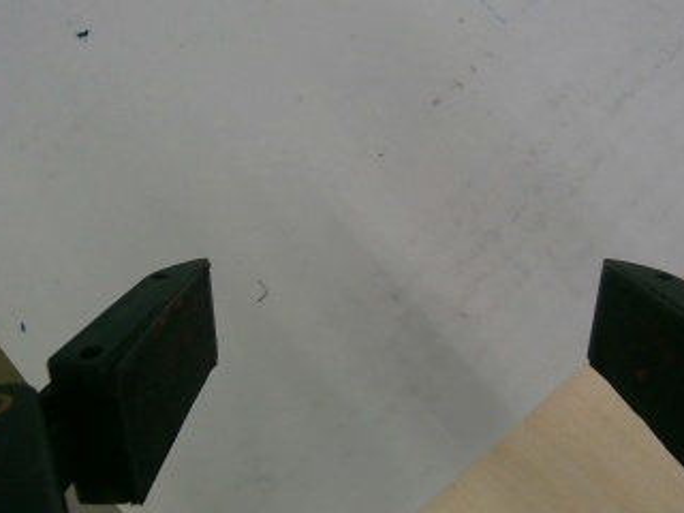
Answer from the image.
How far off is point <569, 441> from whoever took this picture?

Roughly 188 millimeters.

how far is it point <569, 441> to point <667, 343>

About 136 millimeters apart.

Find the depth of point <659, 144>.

I'd say 182 millimeters.

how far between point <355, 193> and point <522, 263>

~73 millimeters

